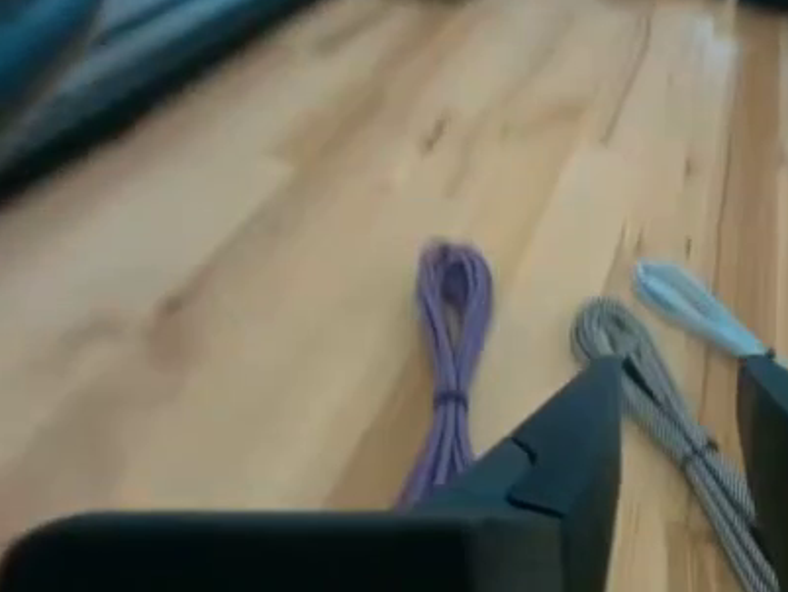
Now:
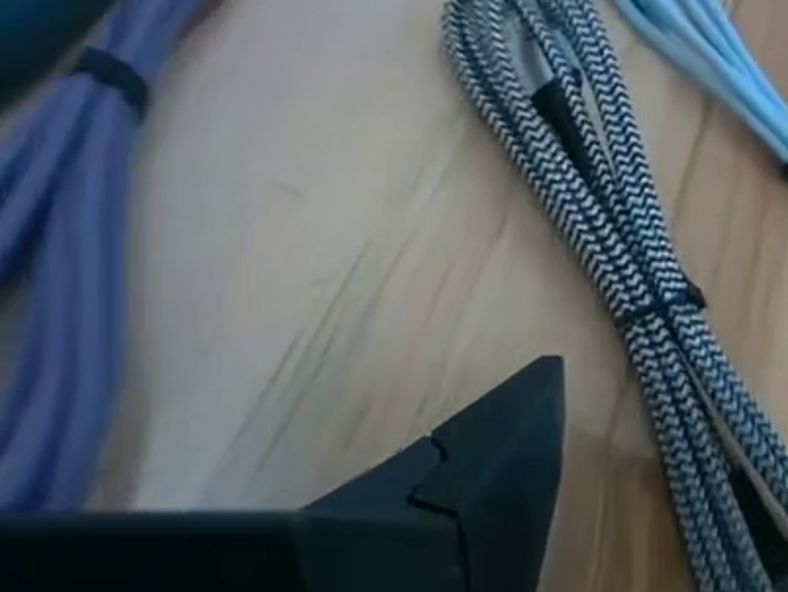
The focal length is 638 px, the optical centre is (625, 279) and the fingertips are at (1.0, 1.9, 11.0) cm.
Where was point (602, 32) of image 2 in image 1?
[649, 332]
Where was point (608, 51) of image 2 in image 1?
[653, 341]
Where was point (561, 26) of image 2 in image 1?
[630, 333]
